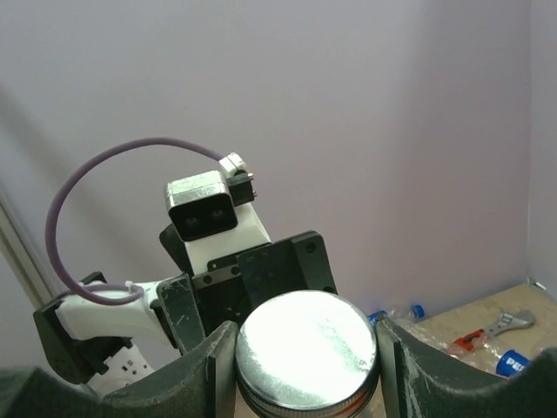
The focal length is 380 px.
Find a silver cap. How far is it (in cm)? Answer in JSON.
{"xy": [306, 344], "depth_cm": 13.0}
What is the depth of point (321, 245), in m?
0.263
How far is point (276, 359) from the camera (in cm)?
12.6
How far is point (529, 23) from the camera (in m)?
0.738
